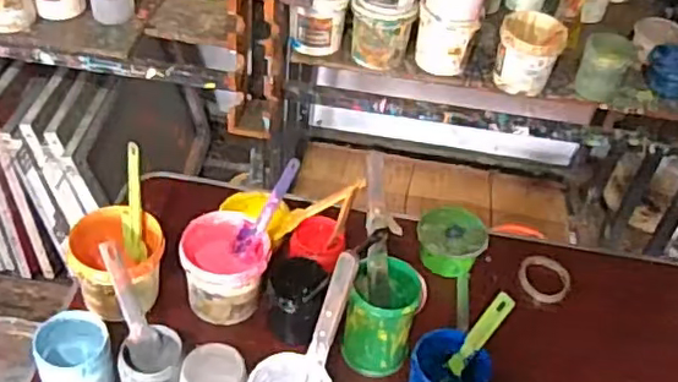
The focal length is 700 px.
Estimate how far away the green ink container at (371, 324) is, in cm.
98.1
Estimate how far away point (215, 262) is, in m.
0.991
